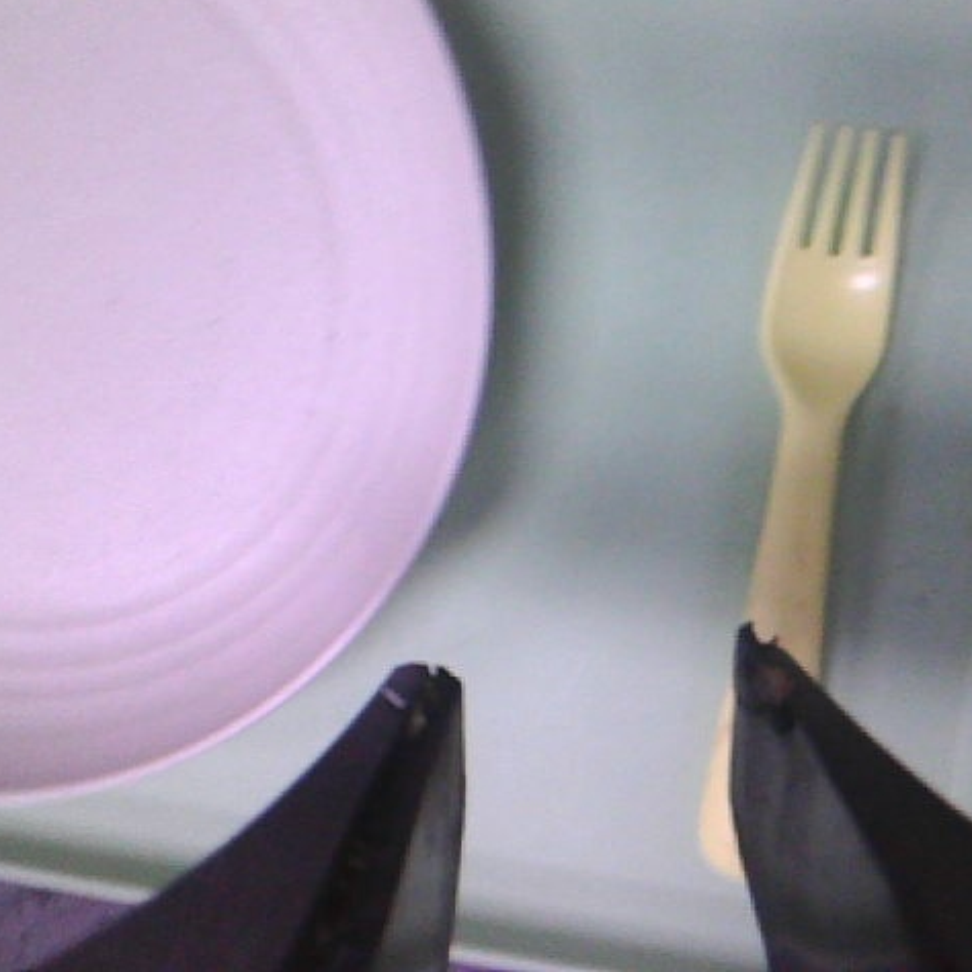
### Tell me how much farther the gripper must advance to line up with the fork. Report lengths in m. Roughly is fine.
0.11 m

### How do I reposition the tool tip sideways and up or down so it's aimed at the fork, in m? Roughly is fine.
0.05 m to the right; 0.03 m up

